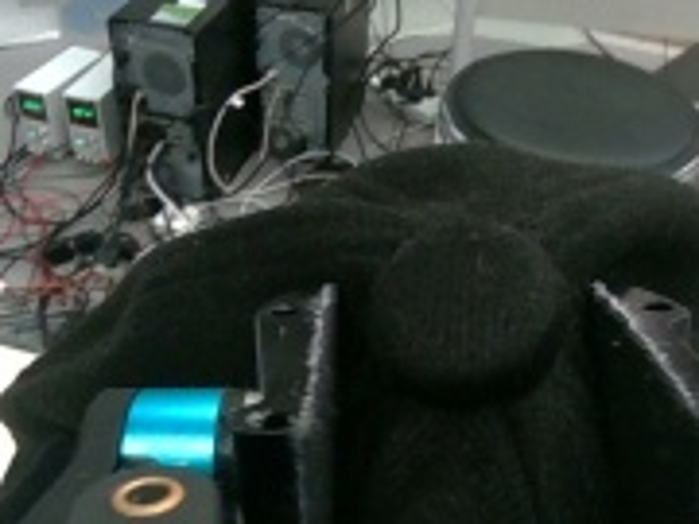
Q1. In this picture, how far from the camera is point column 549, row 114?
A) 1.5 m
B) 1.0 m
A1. B) 1.0 m

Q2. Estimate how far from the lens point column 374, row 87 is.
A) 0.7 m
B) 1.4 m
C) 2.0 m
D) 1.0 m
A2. C) 2.0 m

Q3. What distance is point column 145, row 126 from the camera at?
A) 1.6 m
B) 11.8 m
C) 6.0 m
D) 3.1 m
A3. A) 1.6 m

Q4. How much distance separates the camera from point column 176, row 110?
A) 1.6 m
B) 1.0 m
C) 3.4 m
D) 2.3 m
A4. A) 1.6 m

